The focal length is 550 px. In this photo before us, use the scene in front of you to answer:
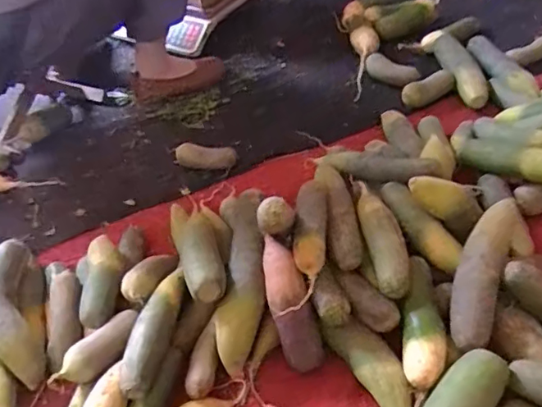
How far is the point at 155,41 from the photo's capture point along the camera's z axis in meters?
1.29

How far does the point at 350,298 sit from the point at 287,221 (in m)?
0.14

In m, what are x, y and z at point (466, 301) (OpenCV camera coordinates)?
(0.247, 0.124, 0.697)

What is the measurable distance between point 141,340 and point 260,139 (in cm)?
62.4

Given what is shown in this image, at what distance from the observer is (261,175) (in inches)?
40.63

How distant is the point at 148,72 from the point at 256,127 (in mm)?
355

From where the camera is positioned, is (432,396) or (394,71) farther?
(394,71)

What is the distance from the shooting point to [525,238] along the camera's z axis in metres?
0.79

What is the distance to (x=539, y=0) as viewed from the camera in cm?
149.4

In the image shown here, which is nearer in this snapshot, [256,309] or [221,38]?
[256,309]

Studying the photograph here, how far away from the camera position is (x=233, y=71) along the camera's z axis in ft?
4.06

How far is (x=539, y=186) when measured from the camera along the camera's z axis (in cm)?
91.6

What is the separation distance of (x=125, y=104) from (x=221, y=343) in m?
0.70

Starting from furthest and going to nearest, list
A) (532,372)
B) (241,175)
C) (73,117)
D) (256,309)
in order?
(73,117), (241,175), (256,309), (532,372)

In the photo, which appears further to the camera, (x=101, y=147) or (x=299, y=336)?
(x=101, y=147)

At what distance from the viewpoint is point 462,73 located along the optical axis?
3.729ft

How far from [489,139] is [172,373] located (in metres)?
0.66

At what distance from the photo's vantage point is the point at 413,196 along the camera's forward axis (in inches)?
29.92

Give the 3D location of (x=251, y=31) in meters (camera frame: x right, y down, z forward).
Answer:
(-0.055, -0.482, 1.545)

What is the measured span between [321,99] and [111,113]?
0.48 meters

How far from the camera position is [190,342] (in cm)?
74.3

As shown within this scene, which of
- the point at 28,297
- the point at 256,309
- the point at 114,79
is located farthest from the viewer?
the point at 114,79

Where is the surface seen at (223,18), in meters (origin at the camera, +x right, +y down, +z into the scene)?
(-0.124, -0.483, 1.442)
